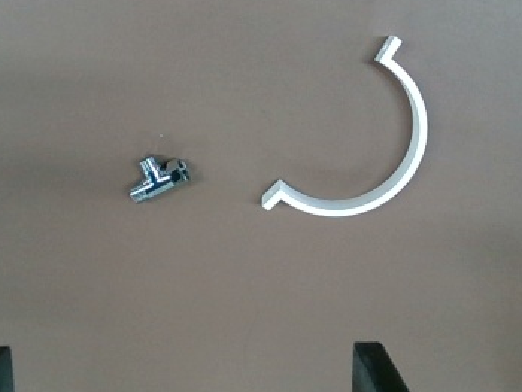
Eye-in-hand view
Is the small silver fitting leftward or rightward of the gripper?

left

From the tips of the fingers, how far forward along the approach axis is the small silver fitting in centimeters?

37.3

